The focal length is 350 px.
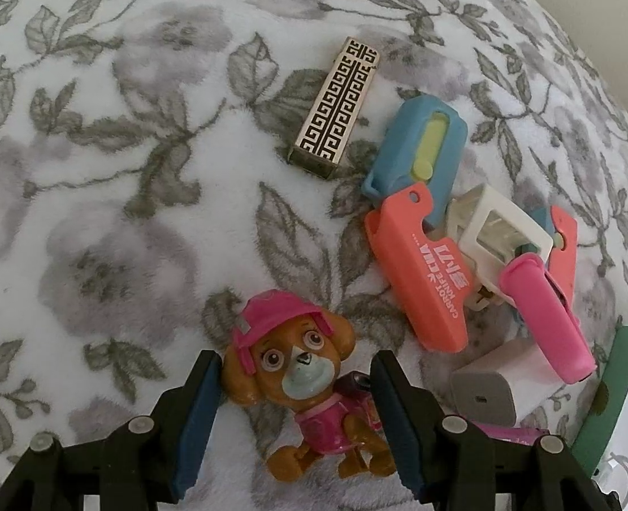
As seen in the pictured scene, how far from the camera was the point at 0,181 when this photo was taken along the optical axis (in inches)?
4.42

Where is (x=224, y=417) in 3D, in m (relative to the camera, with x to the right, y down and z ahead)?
(-0.034, 0.063, 0.122)

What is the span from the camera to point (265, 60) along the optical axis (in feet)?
0.508

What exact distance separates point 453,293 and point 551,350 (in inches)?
1.85

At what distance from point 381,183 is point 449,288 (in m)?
0.051

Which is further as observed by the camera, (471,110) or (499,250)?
(471,110)

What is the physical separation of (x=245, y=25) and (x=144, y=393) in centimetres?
18.6

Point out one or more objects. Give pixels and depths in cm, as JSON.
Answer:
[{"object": "gold-and-black patterned box", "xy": [334, 104], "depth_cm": 14.4}, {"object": "brown puppy figurine", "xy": [303, 379], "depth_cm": 9.9}]

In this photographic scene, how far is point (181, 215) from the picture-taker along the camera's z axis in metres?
0.132

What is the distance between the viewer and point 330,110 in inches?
5.62

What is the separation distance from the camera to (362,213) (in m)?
0.152

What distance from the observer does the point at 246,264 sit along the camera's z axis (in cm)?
13.5

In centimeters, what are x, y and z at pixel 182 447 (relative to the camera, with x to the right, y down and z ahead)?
(-3.0, 4.4, 6.7)

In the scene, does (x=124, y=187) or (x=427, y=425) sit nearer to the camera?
(x=427, y=425)

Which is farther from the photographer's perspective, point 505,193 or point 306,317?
point 505,193

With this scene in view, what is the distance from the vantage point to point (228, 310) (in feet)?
0.427

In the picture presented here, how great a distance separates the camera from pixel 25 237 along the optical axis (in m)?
0.113

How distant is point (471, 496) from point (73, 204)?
0.543 ft
